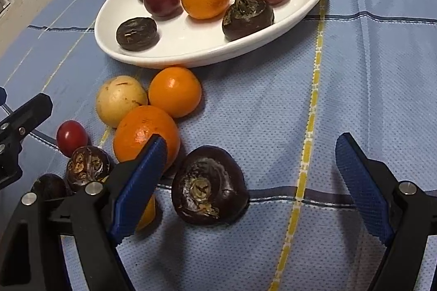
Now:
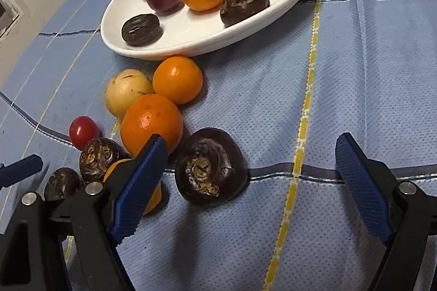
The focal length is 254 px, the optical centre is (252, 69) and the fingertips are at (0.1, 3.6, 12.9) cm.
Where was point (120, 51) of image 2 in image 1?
[113, 55]
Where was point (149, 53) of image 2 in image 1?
[145, 61]
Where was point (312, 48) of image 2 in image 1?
[315, 67]
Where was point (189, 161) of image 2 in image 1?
[188, 180]
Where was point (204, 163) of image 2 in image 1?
[203, 183]
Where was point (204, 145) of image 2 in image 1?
[205, 165]
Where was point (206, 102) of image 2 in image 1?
[203, 117]
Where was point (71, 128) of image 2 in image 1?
[59, 132]
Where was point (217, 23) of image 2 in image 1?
[218, 34]
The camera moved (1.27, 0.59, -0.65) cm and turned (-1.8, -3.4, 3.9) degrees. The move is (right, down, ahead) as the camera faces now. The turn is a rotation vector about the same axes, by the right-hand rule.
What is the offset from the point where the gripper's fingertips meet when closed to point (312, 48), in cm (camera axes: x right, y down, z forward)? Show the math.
In image 1: (315, 67)
Lens distortion: small
Without the rotation = (315, 67) rotated by (1.8, 3.4, -3.9) degrees = (331, 54)
Shift in x = 331 − 312 = 19 px
Pixels from centre = 331 − 252 = 79 px
Depth = (focal length × move right − pixels from centre × move ahead) / shift = (254 × 1.27 − 79 × (-0.65)) / 19 = (322.58 − (-51.35)) / 19 = 373.93 / 19 = 19.7 cm
Right of the camera ≈ 4.8 cm
Down from the camera ≈ -1.7 cm
From the fingertips = (right, down, depth) − fingertips = (4.8, -1.7, 19.7) − (0.1, 3.6, 12.9) = (4.7, -5.3, 6.8) cm
Between the fingers? no
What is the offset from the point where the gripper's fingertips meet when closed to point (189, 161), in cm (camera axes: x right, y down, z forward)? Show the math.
In image 1: (188, 180)
Lens distortion: large, but it mostly cancels out here
Without the rotation = (188, 180) rotated by (1.8, 3.4, -3.9) degrees = (212, 173)
Shift in x = 212 − 189 = 23 px
Pixels from centre = 212 − 252 = -40 px
Depth = (focal length × move right − pixels from centre × move ahead) / shift = (254 × 1.27 − (-40) × (-0.65)) / 23 = (322.58 − 26) / 23 = 296.58 / 23 = 12.9 cm
Right of the camera ≈ -3.4 cm
Down from the camera ≈ 5.0 cm
From the fingertips = (right, down, depth) − fingertips = (-3.4, 5.0, 12.9) − (0.1, 3.6, 12.9) = (-3.5, 1.4, 0.0) cm
Between the fingers? maybe
